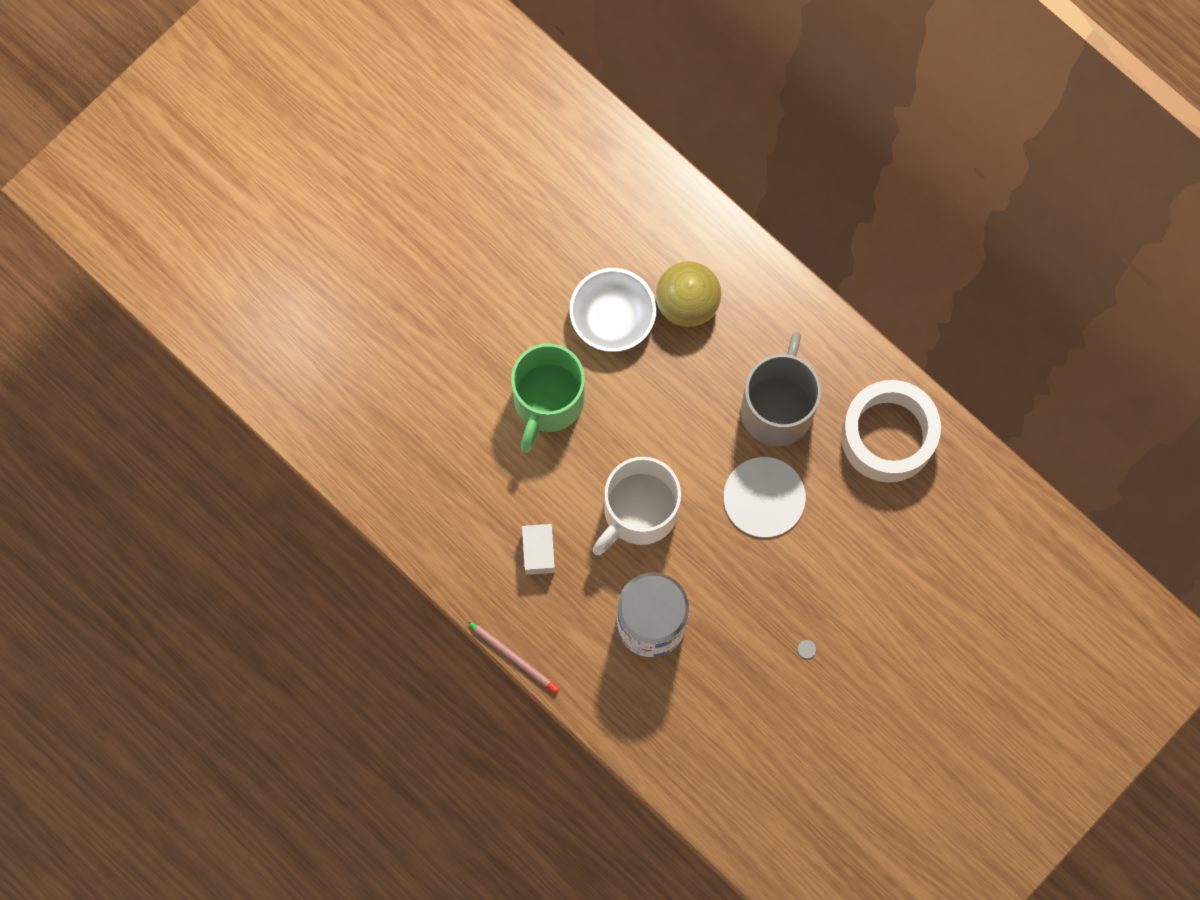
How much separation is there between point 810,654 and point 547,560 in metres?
0.30

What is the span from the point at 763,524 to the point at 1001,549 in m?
0.26

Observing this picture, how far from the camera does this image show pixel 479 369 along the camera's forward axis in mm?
2840

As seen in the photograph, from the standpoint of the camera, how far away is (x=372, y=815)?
363.7cm

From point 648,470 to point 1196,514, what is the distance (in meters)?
0.83

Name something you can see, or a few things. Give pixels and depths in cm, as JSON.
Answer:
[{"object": "mug", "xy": [547, 390], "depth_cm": 283.0}, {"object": "can", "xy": [652, 614], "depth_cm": 266.9}]

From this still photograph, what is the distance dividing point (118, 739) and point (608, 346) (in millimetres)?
1199

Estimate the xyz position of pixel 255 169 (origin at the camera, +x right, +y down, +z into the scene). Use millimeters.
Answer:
(-385, -314, 2890)

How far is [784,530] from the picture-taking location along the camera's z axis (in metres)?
2.80

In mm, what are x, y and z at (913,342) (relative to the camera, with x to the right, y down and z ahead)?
(434, -149, 3576)

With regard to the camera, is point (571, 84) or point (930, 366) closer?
point (571, 84)

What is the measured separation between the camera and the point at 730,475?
9.219 ft

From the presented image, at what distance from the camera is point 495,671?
368.2 centimetres

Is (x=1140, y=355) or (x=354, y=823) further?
(x=354, y=823)

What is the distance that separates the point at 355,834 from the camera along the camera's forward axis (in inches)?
142.95

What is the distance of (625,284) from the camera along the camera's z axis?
2.85m

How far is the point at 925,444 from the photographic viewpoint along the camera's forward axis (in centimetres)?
277.3

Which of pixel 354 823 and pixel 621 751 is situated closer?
pixel 621 751
